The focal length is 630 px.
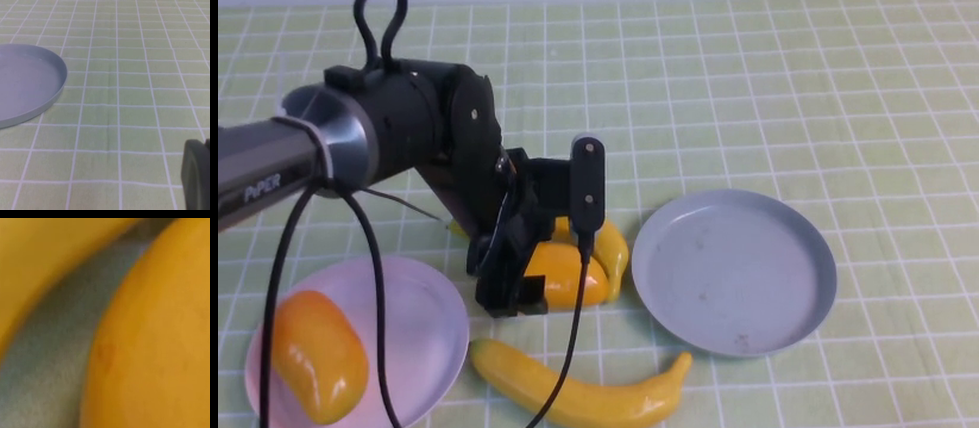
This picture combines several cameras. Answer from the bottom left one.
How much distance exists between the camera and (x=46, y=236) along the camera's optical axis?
0.398 feet

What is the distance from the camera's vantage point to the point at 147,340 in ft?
0.364

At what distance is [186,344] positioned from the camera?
0.353ft

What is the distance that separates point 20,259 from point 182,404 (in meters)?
0.042

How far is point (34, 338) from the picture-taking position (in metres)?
0.157

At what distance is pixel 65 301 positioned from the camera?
0.504 feet

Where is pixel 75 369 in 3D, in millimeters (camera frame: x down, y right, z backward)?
(12, -7, -156)

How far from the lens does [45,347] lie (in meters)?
0.157

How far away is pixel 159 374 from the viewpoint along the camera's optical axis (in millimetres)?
108

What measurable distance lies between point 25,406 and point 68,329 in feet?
0.077

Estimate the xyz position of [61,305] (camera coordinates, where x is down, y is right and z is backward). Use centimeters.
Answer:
(-0.4, -1.1, -15.4)

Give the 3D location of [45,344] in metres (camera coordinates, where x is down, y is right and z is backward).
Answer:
(0.005, -0.015, -0.157)

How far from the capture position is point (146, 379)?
0.359 feet

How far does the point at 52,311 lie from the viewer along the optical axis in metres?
0.155

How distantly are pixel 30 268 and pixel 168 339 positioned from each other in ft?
0.104

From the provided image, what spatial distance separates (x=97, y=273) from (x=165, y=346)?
0.155 ft
